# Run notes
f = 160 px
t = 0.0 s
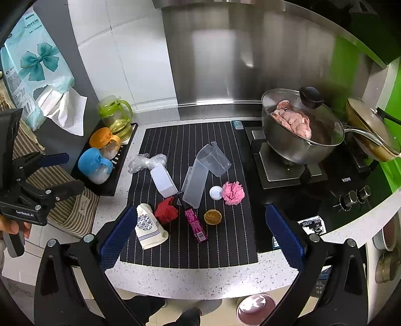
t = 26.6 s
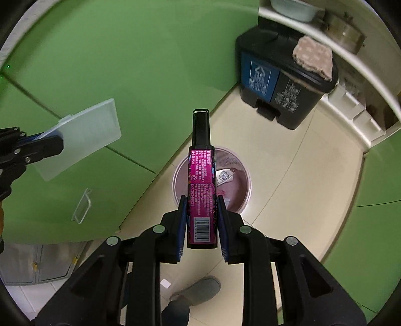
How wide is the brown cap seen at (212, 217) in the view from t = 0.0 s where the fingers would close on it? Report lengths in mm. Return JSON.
{"result_mm": 40}
